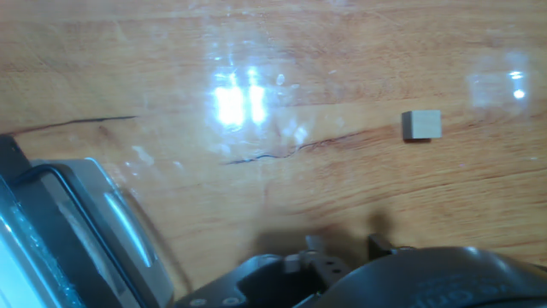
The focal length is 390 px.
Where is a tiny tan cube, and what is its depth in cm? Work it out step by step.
Pixel: (422, 127)
Edges: (421, 110), (421, 139)
Size in the image = 139 − 110 = 29 px
Real size ≈ 2.9 cm
Depth = focal length × real size ÷ size in the image = 390 × 2.9 ÷ 29 = 39.0 cm
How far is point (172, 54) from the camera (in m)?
0.417
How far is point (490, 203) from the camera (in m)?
0.438
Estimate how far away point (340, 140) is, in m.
0.428
